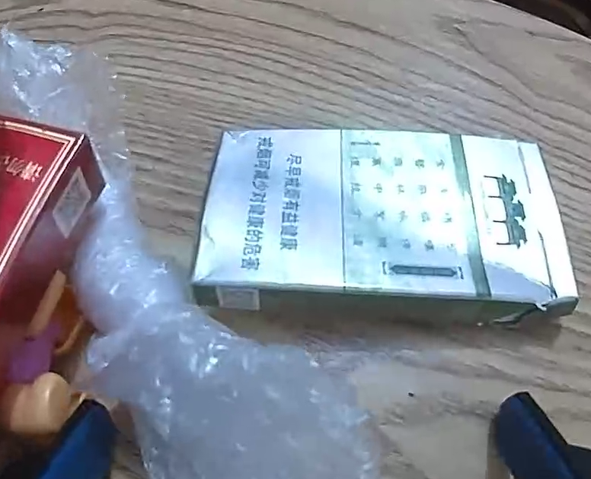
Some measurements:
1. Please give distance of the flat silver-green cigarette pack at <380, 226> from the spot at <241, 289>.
4.0 cm
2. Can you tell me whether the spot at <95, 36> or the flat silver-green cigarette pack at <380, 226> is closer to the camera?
the flat silver-green cigarette pack at <380, 226>
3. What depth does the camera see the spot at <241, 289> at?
11.4 cm
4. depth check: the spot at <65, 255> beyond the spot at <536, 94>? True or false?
false
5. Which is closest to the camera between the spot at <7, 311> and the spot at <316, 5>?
the spot at <7, 311>
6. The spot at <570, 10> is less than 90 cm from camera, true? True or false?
true
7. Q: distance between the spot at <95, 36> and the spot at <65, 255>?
14.1 cm
